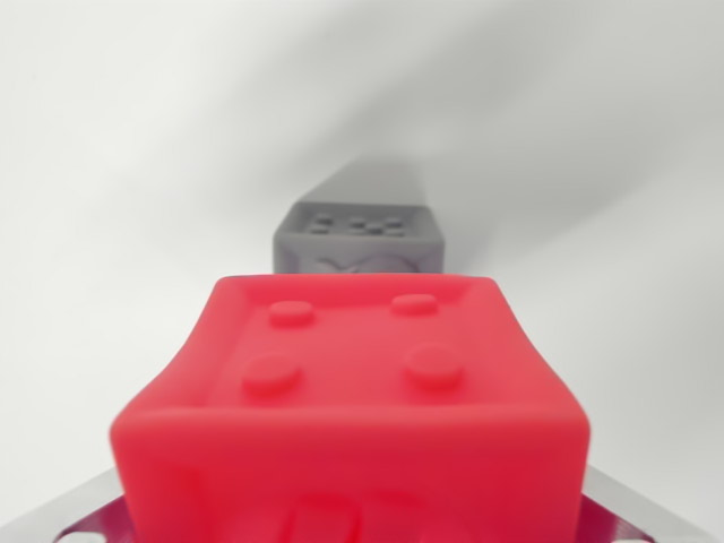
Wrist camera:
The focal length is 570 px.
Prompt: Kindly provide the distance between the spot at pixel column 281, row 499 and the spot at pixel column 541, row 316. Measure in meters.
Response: 0.190 meters

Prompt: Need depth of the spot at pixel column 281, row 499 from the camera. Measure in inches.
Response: 2.7 inches

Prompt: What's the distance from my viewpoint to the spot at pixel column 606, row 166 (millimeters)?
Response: 222 millimeters

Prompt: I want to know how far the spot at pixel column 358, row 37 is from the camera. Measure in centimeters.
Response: 20.8 centimeters

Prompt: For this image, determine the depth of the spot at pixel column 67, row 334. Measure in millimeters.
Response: 245 millimeters

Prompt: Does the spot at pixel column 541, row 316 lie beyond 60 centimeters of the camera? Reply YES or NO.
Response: NO

